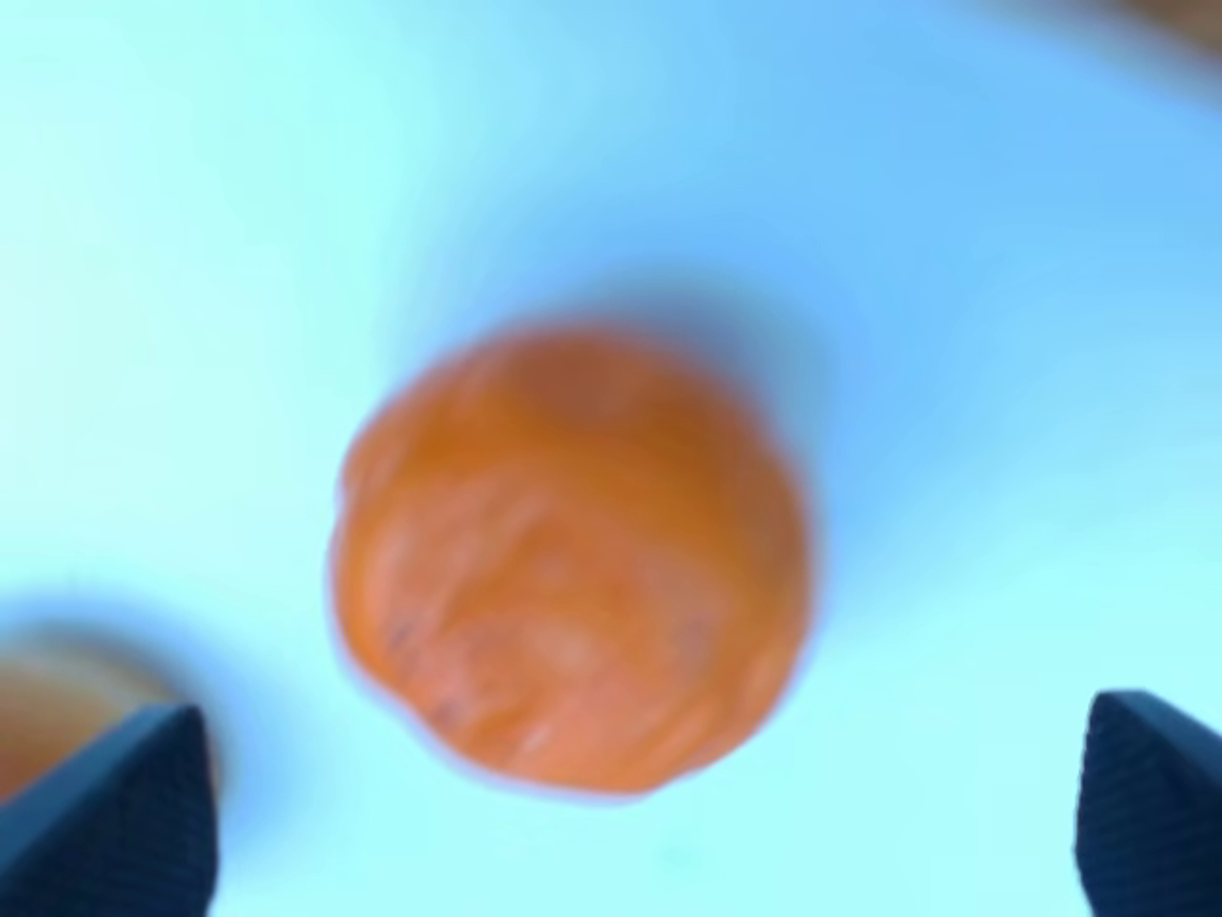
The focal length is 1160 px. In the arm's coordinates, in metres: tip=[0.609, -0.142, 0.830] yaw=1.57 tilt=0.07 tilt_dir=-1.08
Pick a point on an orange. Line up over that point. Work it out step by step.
Orange: at (573, 602)
Going straight down, the gripper lands at: (643, 486)
Offset right in the picture ≈ -0.011 m
Offset up in the picture ≈ -0.017 m
Picture right, in the arm's axes = (cos(yaw), sin(yaw)) = (cos(1.57), sin(1.57)) = (0.001, 1.000)
Picture up, in the arm's axes = (-sin(yaw), cos(yaw)) = (-1.000, 0.001)
Move = offset right * picture right + offset up * picture up = -0.011 * (0.001, 1.000) + (-0.017) * (-1.000, 0.001) = (0.017, -0.011) m
Target = tip + move = (0.609, -0.142) + (0.017, -0.011) = (0.626, -0.153) m
Length of the move = sqrt(0.017^2 + (-0.011)^2) = 0.02025 m
Lined up before moving (within 0.02 m)? 0.02025 >= 0.02, so no
